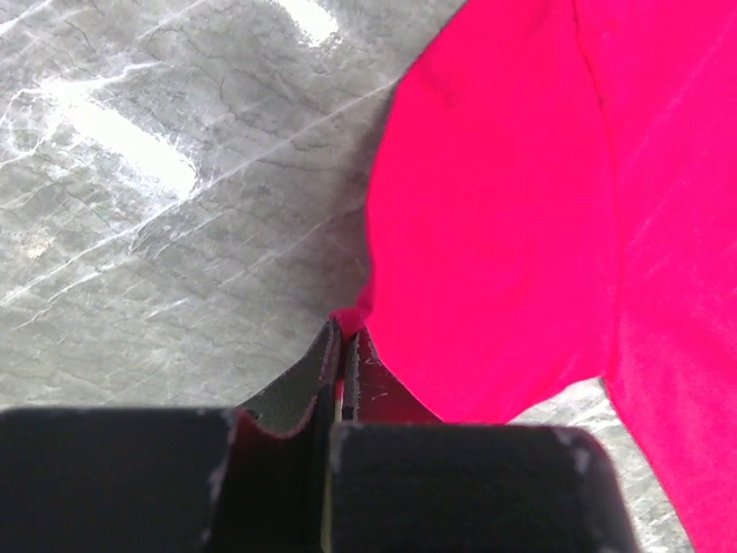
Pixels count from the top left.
Prompt: Kindly provide the distance between the surface at x=615, y=317 and the surface at x=86, y=205.
Response: Measured point to point, the surface at x=615, y=317 and the surface at x=86, y=205 are 257 mm apart.

Prompt: Please tell me whether the surface at x=612, y=446 or the surface at x=592, y=281 is farther from the camera.
Response: Of the pair the surface at x=612, y=446 and the surface at x=592, y=281, the one farther out is the surface at x=612, y=446.

Prompt: how far is it the surface at x=266, y=377 to the surface at x=59, y=121
Response: Straight-line distance, the surface at x=266, y=377 to the surface at x=59, y=121: 132 mm.

Prompt: What's the distance from my viewpoint to the surface at x=266, y=377?
Response: By my estimate, the surface at x=266, y=377 is 215 mm from the camera.

